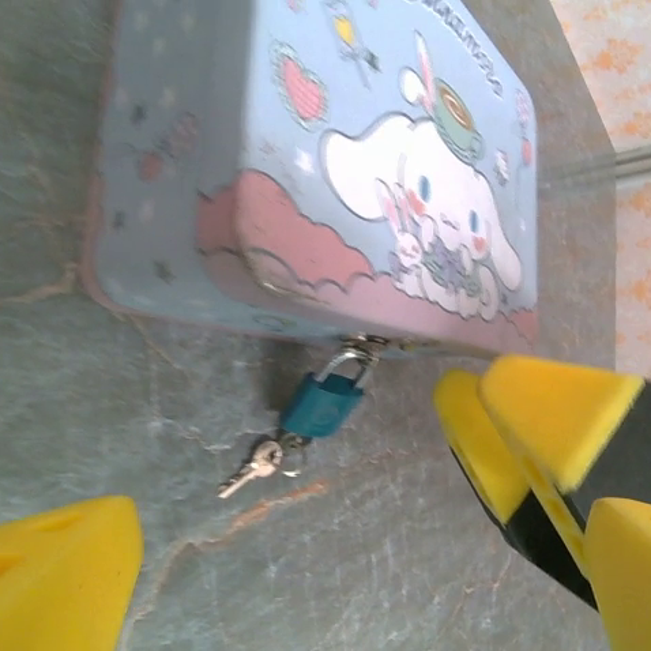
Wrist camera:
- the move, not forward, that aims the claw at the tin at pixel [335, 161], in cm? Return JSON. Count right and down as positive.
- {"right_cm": -0.7, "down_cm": -5.1}
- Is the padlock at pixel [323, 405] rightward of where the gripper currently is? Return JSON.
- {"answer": false}
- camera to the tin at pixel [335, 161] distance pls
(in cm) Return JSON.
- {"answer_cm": 13.3}
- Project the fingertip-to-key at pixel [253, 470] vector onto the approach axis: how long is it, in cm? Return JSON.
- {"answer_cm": 8.9}
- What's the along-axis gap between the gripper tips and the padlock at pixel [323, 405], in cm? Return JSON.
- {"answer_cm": 9.4}
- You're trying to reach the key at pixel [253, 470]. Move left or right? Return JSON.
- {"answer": "left"}
